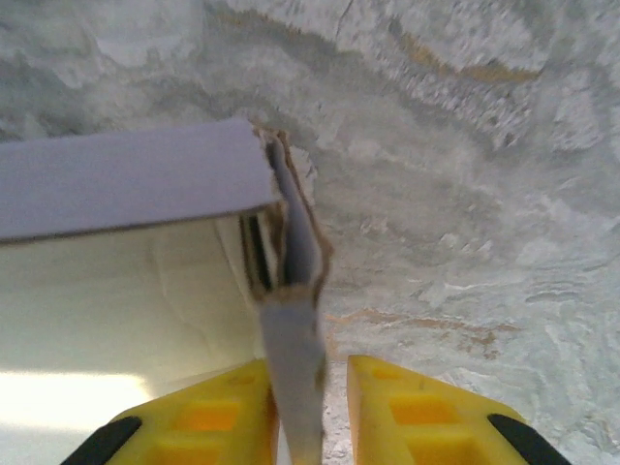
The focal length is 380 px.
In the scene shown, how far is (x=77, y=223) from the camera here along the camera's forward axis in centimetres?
8.7

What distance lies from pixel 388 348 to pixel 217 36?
0.327 ft

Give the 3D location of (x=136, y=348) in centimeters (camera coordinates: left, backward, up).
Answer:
(5.1, -10.9, -3.3)

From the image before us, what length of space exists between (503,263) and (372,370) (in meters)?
0.06

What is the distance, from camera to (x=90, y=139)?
3.26 inches

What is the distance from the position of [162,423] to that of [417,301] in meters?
0.08

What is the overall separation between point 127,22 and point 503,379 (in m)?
0.15

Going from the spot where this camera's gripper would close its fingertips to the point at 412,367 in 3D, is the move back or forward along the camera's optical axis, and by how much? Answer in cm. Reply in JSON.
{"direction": "forward", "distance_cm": 3.1}

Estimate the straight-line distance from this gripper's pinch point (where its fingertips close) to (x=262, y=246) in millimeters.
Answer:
35

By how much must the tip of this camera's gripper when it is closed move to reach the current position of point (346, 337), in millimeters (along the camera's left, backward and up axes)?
(-10, -24, 3)

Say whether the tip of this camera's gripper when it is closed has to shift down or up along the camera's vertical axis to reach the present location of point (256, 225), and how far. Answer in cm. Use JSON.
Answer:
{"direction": "up", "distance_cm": 3.7}

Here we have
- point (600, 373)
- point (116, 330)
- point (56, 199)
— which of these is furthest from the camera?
point (600, 373)

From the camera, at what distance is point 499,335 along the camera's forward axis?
12.2 centimetres

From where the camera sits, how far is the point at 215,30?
8.4 centimetres

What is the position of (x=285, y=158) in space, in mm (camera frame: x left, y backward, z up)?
(6, -87, 17)

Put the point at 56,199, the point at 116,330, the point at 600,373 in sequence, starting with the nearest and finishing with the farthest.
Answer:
the point at 56,199 → the point at 116,330 → the point at 600,373

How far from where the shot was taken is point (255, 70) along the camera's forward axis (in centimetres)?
8.8

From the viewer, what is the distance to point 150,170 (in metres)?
0.08

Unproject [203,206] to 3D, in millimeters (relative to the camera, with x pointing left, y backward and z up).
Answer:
(25, -87, 6)

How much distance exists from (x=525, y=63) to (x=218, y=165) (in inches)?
3.08

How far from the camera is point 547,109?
3.80 inches

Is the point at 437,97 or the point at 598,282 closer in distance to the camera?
the point at 437,97

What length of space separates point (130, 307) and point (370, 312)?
0.225 ft

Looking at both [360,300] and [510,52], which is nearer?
[510,52]

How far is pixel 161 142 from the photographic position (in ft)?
0.27

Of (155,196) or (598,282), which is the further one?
(598,282)

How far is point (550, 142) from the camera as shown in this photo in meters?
0.10
